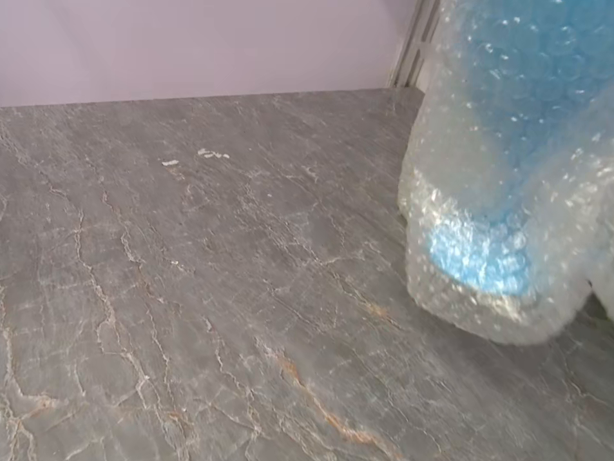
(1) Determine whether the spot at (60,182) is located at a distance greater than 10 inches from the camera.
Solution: Yes
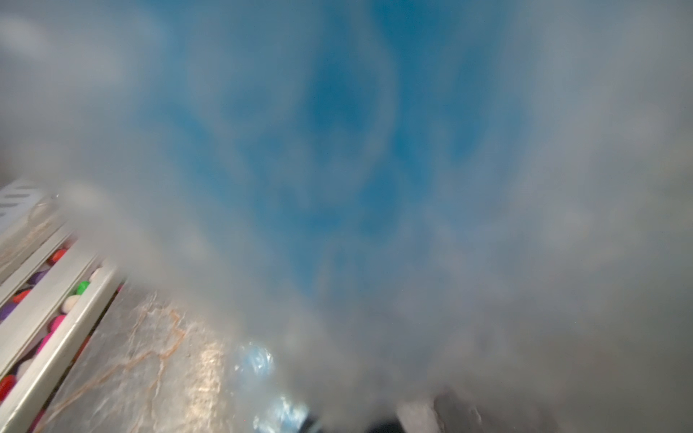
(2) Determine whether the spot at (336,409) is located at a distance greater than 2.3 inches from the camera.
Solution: Yes
